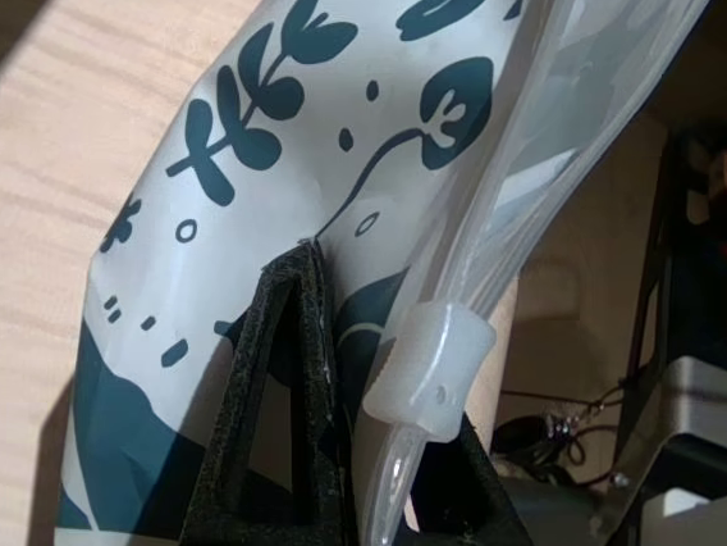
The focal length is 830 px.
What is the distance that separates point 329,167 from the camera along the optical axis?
126mm

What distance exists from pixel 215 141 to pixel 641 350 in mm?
485

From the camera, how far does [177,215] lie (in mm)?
141

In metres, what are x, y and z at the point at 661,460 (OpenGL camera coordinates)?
(0.169, -0.109, -0.502)

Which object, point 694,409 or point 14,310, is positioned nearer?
point 14,310

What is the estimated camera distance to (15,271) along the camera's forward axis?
0.776 feet

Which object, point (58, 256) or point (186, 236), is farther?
point (58, 256)

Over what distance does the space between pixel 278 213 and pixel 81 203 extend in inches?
5.69

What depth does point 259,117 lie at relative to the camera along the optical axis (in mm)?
137

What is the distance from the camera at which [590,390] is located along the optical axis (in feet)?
1.932

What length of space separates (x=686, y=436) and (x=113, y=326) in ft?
1.431

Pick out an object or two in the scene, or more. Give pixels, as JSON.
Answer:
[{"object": "white slider clip", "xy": [428, 364]}]

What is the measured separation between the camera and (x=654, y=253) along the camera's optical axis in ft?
1.988

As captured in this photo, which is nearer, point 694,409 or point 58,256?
point 58,256

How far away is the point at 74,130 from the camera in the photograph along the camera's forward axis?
26.9 cm

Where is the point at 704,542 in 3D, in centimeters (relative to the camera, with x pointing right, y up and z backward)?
(16.8, -13.5, -43.4)

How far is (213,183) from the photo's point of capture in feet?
0.459

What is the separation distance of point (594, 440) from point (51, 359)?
1.482ft
